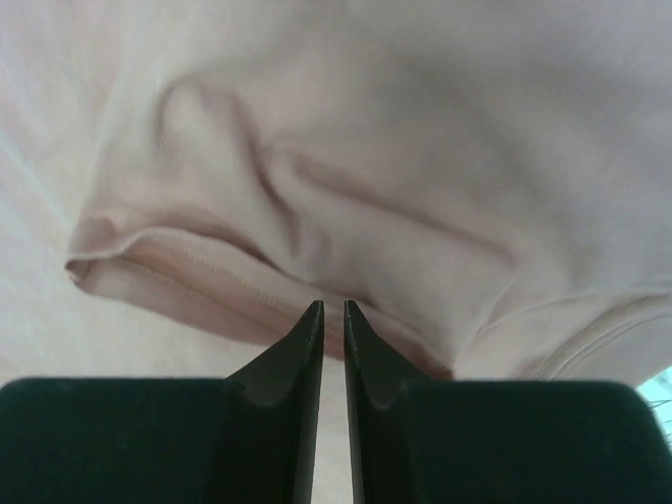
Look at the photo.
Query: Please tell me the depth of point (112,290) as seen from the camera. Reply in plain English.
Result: Roughly 161 mm from the viewpoint.
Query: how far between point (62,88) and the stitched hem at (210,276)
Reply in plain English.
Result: Roughly 91 mm.
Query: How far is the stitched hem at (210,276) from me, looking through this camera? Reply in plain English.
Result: Somewhere near 167 mm.
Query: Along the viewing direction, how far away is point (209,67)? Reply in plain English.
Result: Roughly 120 mm from the viewpoint.
